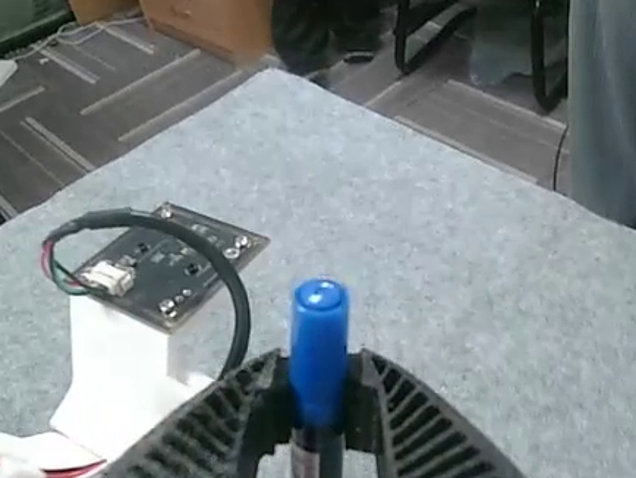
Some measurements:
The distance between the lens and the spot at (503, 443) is 39.9 cm.
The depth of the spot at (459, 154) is 58.5 cm.
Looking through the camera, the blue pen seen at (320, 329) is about 12.0 cm away.
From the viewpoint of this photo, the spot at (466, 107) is 174.3 cm away.
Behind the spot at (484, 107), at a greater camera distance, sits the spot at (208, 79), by 28.5 cm.
